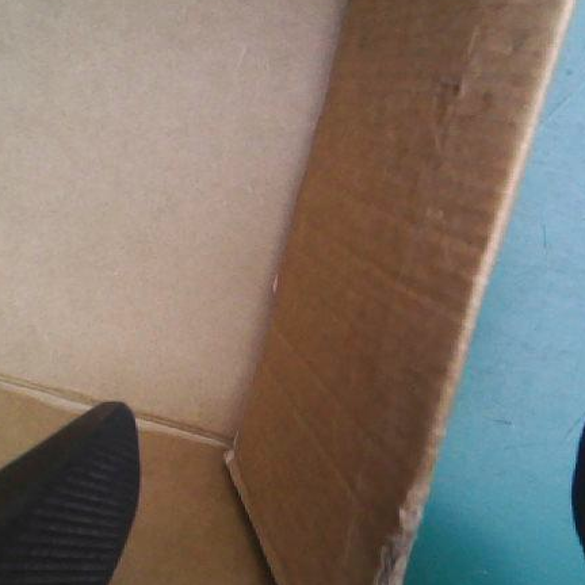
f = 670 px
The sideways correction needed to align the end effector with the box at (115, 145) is 8.1 centimetres to the left.
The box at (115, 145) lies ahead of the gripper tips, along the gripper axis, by 12.5 centimetres.
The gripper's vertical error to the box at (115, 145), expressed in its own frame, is 3.5 centimetres up.
